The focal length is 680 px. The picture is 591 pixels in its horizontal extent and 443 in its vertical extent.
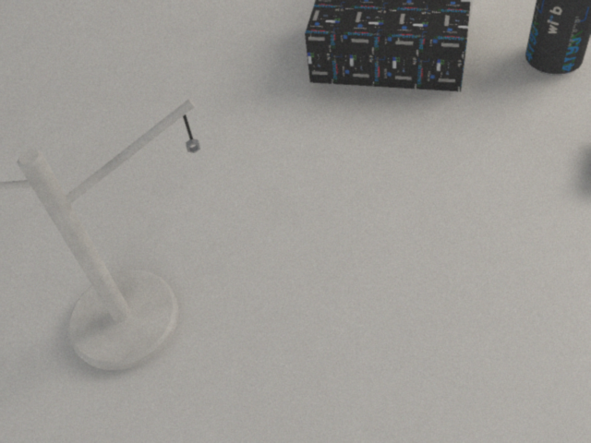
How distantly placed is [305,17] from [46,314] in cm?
51.6

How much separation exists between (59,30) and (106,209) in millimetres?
359

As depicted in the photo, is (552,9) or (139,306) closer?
(139,306)

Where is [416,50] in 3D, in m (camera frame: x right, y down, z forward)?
(0.137, -0.193, 0.761)

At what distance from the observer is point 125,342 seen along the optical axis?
614 millimetres

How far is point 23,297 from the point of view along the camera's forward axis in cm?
67.4

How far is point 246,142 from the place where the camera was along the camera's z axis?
0.778 meters

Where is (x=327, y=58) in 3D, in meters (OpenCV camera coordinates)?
(0.037, -0.192, 0.796)

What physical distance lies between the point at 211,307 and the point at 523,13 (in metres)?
0.563

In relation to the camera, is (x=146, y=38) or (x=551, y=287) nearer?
(x=551, y=287)

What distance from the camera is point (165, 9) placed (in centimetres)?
96.0

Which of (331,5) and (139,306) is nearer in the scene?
(139,306)

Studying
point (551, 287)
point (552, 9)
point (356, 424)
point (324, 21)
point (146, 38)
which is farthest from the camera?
point (146, 38)

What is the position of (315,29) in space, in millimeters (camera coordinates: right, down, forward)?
(23, -219, 775)

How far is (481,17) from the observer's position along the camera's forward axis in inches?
34.54

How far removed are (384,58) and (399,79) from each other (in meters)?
0.035

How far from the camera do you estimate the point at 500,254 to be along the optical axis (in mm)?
650

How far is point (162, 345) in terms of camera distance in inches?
24.31

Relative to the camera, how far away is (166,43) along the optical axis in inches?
35.83

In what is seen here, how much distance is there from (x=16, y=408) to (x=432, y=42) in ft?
1.838

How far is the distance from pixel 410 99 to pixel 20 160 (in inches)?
18.65

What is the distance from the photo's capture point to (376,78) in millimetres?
805

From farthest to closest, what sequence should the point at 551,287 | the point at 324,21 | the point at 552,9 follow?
the point at 324,21, the point at 552,9, the point at 551,287
